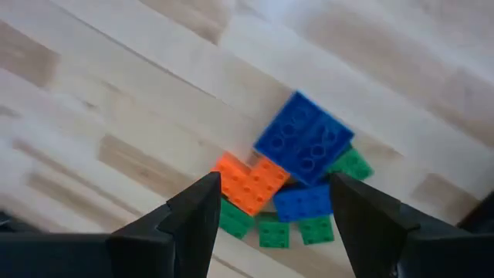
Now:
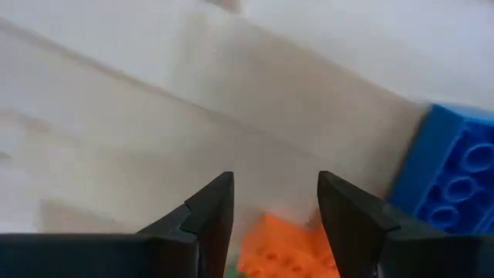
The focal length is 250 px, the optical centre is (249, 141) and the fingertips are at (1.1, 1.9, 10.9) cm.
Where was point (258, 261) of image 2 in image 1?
[227, 181]
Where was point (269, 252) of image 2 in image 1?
[233, 176]
